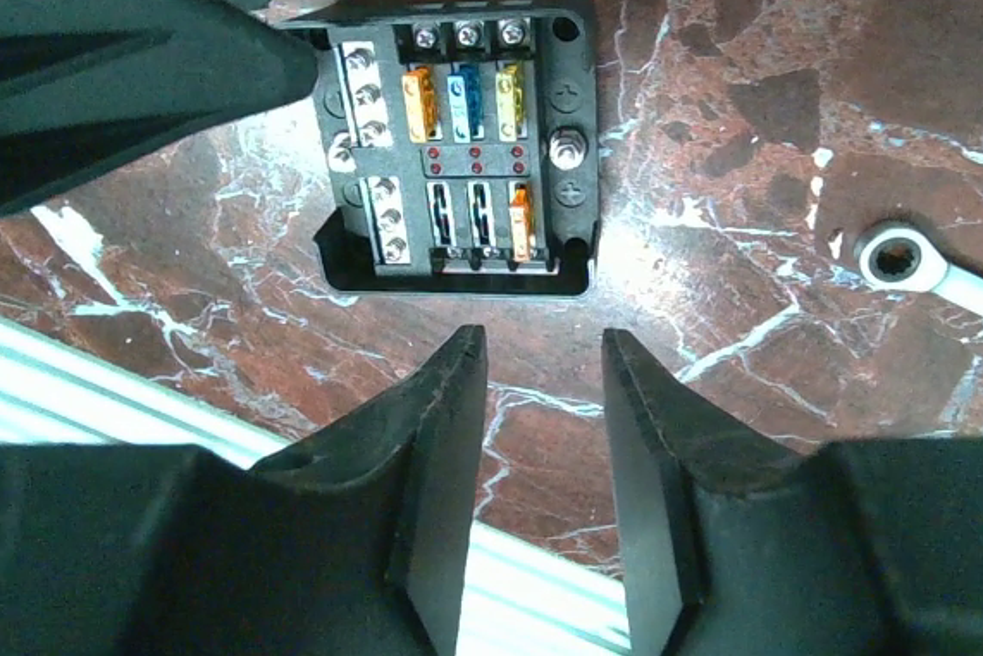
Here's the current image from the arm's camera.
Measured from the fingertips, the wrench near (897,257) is 136 millimeters away.
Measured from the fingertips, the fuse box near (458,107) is 71 millimeters away.
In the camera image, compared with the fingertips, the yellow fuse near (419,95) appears higher.
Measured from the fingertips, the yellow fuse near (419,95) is 76 millimeters away.
